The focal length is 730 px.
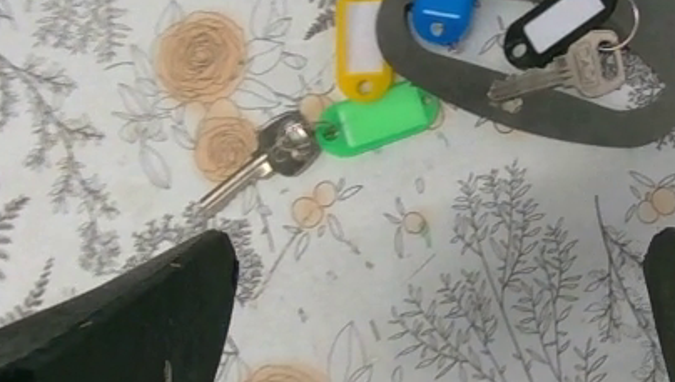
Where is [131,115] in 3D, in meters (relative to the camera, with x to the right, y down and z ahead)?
(-0.083, -0.031, 0.310)

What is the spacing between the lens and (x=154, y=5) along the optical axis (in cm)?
31.5

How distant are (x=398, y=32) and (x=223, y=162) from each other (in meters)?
0.087

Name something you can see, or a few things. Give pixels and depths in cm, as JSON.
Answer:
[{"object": "bare metal key", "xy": [261, 157], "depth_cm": 29.2}]

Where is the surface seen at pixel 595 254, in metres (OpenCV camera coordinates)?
(0.095, 0.024, 0.258)

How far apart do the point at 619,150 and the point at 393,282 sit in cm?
9.9

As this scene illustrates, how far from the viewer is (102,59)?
317 mm

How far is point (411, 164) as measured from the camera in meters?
0.279

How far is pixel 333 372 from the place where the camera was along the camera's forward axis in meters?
0.276

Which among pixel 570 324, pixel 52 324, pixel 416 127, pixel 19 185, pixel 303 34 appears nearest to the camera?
pixel 52 324

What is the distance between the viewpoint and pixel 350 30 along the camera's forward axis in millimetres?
287

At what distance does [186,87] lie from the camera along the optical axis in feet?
1.005

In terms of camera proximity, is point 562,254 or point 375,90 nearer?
point 562,254

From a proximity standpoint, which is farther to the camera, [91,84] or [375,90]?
[91,84]

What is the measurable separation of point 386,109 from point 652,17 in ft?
0.355

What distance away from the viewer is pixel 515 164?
0.269 metres

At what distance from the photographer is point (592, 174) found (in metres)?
0.262

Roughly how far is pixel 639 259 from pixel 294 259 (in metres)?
0.130
